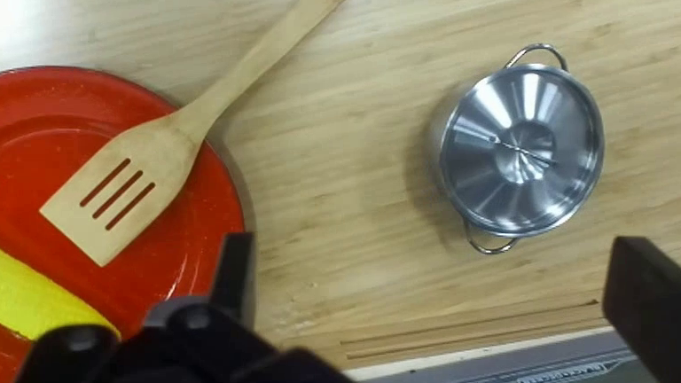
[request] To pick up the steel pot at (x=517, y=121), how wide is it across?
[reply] Edge to edge, the steel pot at (x=517, y=121) spans 0.123m.
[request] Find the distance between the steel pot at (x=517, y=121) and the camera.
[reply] Looking through the camera, the steel pot at (x=517, y=121) is about 0.443m away.
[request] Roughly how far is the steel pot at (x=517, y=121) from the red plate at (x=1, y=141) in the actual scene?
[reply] The estimated distance from the red plate at (x=1, y=141) to the steel pot at (x=517, y=121) is 0.355m.
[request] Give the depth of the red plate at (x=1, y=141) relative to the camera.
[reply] The camera is separated from the red plate at (x=1, y=141) by 0.450m.
